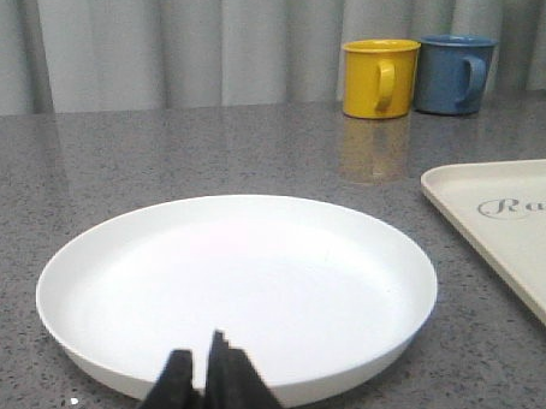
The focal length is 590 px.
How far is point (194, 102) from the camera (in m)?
0.708
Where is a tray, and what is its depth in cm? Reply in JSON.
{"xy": [523, 211], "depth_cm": 36.6}
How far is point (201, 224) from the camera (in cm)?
36.2
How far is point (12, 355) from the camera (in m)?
0.260
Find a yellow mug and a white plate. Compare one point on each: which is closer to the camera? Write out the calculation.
Yellow mug: pixel (379, 65), depth ~ 56.8 cm
White plate: pixel (312, 285), depth ~ 29.8 cm
Compare the depths: 29.8 < 56.8
Closer to the camera: white plate
